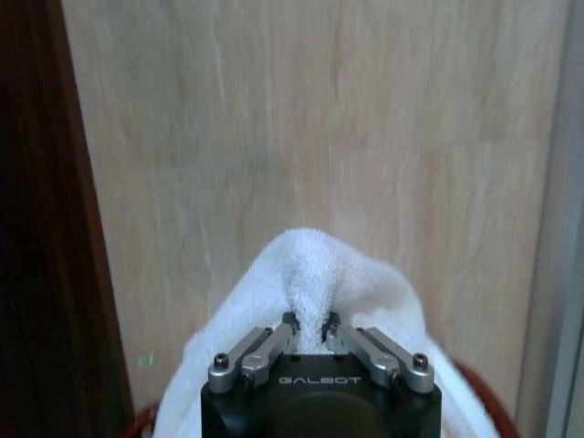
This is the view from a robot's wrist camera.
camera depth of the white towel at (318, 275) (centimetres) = 21
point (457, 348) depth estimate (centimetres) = 36
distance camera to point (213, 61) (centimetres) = 28
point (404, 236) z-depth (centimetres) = 33
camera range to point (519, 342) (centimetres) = 36
